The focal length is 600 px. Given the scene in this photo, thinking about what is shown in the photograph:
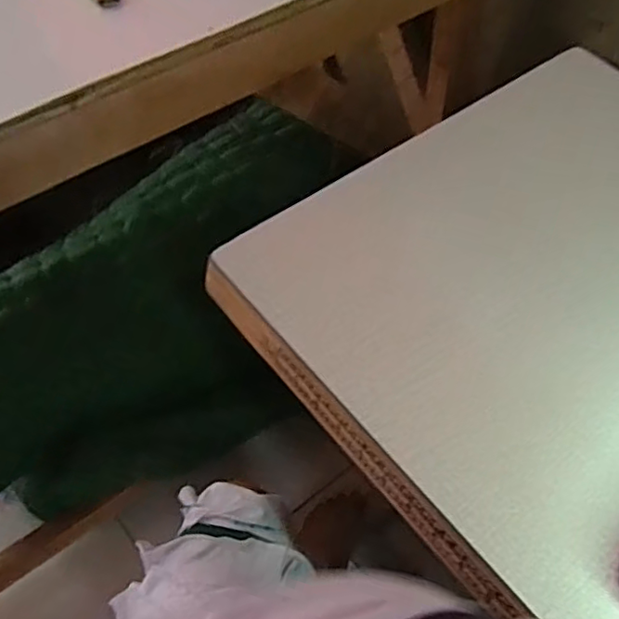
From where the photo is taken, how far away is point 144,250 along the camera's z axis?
1.005m

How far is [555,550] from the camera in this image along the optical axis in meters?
0.355

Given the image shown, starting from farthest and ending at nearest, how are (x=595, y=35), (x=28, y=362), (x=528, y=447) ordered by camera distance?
(x=28, y=362) → (x=595, y=35) → (x=528, y=447)

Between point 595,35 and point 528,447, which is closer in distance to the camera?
point 528,447

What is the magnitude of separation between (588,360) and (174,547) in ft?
1.318

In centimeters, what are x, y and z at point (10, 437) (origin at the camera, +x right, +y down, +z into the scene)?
(-47.7, 21.5, 101.7)

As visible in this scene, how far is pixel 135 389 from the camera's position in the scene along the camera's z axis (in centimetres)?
101.9

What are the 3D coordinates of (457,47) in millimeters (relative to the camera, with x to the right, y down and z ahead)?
(211, -358, 863)

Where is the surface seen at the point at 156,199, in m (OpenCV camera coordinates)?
(-0.245, -0.172, 1.048)

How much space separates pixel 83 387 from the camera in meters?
1.000

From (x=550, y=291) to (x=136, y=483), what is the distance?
2.689 ft

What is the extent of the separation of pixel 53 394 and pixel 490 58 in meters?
0.833

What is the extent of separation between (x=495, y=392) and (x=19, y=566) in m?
0.943

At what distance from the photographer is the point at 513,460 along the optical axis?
0.391 meters

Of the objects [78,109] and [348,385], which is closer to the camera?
[348,385]

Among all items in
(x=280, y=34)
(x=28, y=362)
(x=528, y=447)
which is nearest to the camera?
(x=528, y=447)

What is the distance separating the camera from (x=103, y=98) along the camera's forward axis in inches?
21.08

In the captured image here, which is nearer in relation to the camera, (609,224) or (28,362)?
(609,224)

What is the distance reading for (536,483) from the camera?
15.05 inches

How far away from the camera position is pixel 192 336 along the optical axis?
1034 millimetres

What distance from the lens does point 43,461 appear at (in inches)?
40.70

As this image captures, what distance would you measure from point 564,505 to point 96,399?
32.08 inches

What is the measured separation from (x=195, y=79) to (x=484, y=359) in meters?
0.362
